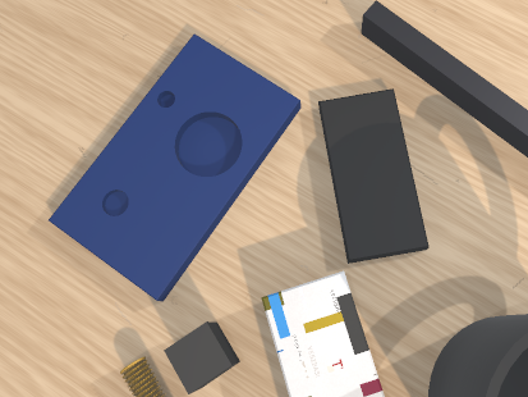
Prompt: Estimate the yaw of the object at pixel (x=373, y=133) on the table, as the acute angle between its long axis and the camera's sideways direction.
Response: 81 degrees

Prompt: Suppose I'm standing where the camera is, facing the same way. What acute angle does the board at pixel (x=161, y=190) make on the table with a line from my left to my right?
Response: 55 degrees

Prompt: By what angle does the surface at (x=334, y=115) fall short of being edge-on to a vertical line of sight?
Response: 90 degrees

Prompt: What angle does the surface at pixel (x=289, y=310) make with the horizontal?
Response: 0 degrees

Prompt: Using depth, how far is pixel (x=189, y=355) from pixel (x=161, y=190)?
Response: 3 inches

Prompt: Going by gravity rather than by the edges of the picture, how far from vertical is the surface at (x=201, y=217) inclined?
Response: 90 degrees

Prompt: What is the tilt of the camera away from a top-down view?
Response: 13 degrees

